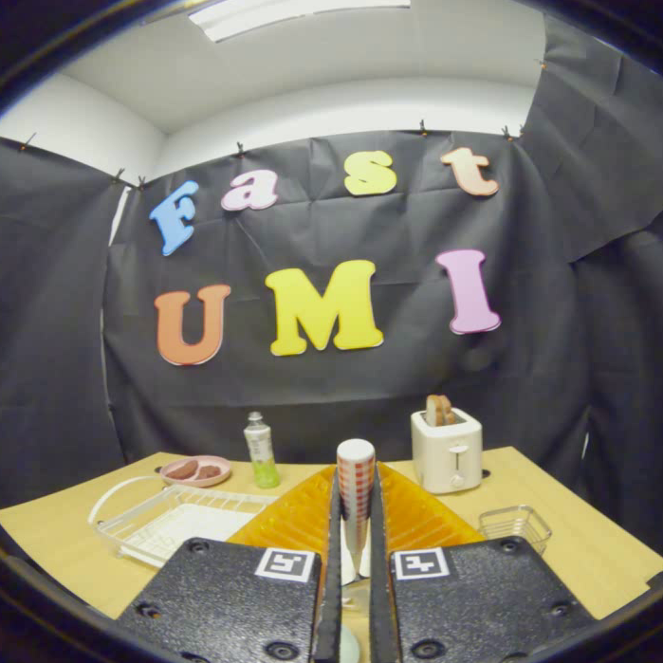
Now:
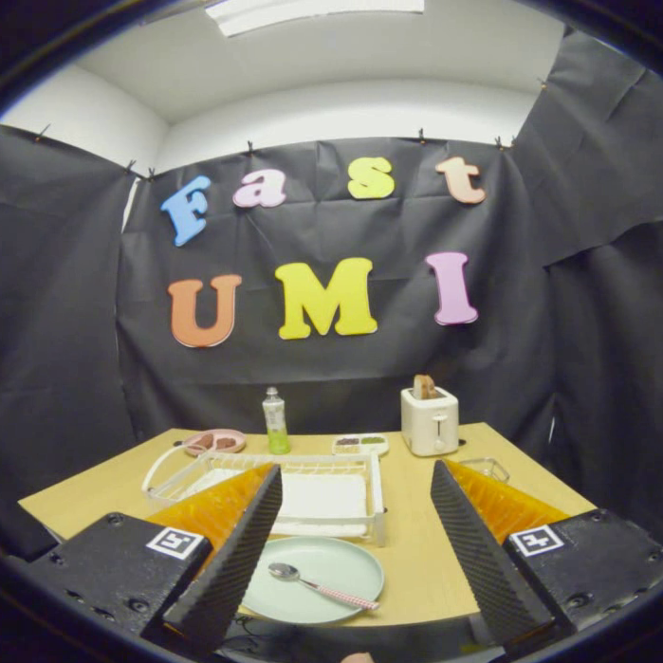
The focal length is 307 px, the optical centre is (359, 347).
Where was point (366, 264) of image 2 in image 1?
[368, 267]
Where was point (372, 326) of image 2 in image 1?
[377, 338]
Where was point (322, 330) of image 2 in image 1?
[320, 344]
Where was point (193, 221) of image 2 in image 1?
[180, 228]
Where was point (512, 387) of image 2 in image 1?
[542, 403]
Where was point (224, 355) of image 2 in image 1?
[212, 373]
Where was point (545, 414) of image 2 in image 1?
[579, 431]
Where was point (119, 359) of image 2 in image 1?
[106, 377]
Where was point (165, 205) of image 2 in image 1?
[153, 213]
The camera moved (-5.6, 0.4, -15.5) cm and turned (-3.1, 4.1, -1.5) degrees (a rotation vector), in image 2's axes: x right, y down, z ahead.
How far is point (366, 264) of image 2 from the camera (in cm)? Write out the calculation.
In image 1: (368, 267)
Lens distortion: too large to triangulate
Depth by eye ≈ 107.6 cm
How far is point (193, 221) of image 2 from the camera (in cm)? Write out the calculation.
In image 1: (180, 228)
Lens distortion: too large to triangulate
Depth by eye ≈ 102.8 cm
